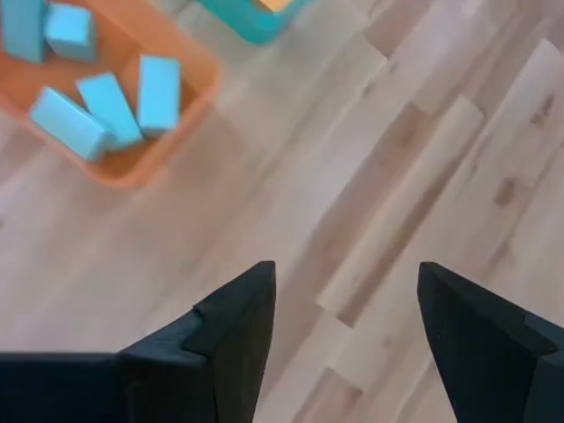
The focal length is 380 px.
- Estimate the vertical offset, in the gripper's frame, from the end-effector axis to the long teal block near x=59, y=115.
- It's 28 millimetres up in the gripper's frame.
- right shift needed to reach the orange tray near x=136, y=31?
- No.
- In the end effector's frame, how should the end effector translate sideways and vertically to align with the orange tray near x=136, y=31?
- It's 171 millimetres left and 94 millimetres up in the gripper's frame.
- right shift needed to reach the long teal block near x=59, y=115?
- No.
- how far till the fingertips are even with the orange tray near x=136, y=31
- About 270 millimetres along the axis.
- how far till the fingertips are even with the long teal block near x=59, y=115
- Something like 204 millimetres.
